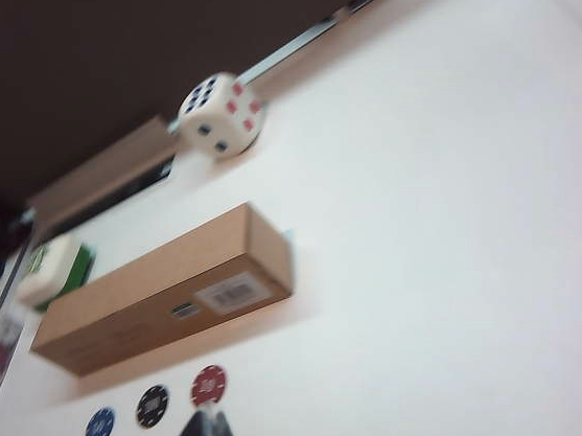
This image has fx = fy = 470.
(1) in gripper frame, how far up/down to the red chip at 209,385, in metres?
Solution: It's 0.247 metres down.
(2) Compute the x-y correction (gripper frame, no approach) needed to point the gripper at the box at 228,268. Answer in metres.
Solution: It's 0.017 metres left and 0.151 metres down.
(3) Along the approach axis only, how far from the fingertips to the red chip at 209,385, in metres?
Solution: 0.215 metres forward.
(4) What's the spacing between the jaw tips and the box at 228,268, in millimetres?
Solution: Distance is 295 millimetres.
